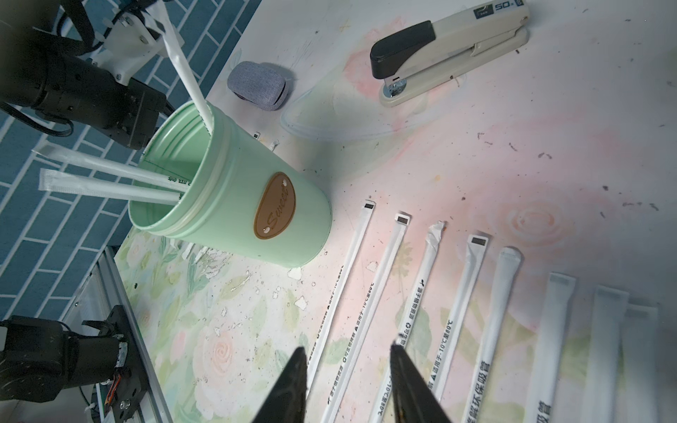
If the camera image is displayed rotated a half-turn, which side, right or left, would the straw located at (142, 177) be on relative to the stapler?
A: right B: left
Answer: A
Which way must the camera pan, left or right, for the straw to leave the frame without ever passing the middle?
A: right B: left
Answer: A
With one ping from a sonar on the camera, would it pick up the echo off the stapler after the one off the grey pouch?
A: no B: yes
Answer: A
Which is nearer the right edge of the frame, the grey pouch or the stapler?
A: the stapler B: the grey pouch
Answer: A
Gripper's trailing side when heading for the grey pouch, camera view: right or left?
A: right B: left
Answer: A
